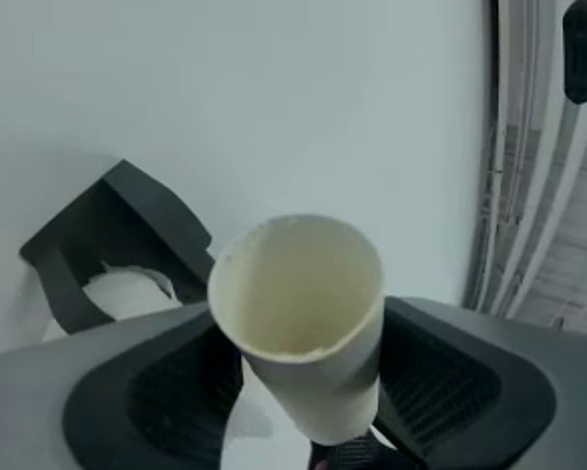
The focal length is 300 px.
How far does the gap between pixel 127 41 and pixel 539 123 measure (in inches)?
77.67

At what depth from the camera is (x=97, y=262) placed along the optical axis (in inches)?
8.71

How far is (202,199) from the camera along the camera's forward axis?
11.24 inches

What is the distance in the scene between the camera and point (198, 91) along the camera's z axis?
0.237 m

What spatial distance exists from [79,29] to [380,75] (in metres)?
0.449

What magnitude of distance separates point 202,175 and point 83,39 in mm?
152

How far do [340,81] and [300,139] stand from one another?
111 millimetres

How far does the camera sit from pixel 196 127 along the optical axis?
251 mm

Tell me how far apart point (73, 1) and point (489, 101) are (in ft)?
6.235

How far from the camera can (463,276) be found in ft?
7.558

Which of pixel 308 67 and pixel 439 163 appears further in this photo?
pixel 439 163

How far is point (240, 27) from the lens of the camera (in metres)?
0.238

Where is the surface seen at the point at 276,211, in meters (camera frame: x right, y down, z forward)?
(-0.021, -0.028, 0.371)

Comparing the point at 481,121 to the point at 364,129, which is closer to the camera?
the point at 364,129

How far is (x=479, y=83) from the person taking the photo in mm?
1114

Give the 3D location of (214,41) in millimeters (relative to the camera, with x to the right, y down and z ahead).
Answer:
(-74, -167, 227)

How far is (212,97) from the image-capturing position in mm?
249

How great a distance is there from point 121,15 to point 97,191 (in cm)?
13.2

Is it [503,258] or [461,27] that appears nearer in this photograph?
[461,27]

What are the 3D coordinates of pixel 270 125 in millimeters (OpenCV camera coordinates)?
(-26, -118, 314)

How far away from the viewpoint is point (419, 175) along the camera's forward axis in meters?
0.743

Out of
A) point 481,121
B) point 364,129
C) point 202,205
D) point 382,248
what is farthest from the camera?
point 481,121

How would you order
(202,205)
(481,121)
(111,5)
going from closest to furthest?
(111,5) → (202,205) → (481,121)
